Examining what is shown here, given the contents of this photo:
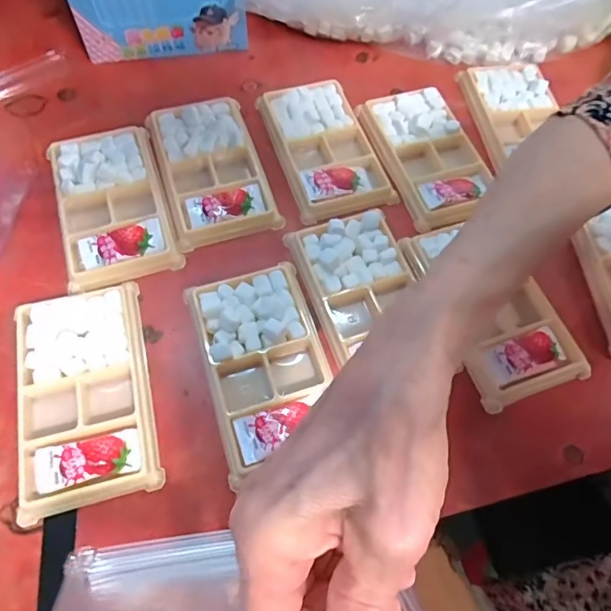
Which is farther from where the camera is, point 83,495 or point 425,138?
point 425,138

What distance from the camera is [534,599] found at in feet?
1.266

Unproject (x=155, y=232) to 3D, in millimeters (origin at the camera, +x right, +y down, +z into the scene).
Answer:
(-108, -53, 340)

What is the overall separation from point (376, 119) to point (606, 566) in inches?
15.52

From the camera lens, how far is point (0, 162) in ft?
1.236

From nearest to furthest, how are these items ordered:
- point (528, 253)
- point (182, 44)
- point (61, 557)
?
point (528, 253)
point (61, 557)
point (182, 44)

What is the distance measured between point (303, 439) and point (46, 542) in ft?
0.645

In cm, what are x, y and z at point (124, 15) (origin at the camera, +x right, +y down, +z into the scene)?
(-15.2, -24.4, 39.8)

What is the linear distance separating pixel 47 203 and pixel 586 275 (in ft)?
1.342

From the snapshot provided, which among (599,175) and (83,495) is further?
(83,495)

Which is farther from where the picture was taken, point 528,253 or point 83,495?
point 83,495

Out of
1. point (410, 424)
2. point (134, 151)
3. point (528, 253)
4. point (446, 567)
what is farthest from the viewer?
point (134, 151)

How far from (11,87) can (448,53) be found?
1.298ft

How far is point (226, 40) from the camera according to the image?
434 mm

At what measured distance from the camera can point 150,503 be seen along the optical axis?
0.271 meters

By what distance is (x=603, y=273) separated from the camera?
1.150ft

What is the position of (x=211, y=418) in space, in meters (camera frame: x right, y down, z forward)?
(-0.059, 0.071, 0.295)

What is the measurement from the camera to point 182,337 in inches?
12.58

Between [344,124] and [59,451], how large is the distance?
12.54 inches

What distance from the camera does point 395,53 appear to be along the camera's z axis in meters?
0.454

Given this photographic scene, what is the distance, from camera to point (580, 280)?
347mm

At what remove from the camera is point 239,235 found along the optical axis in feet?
1.165

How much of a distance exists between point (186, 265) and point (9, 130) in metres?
0.205
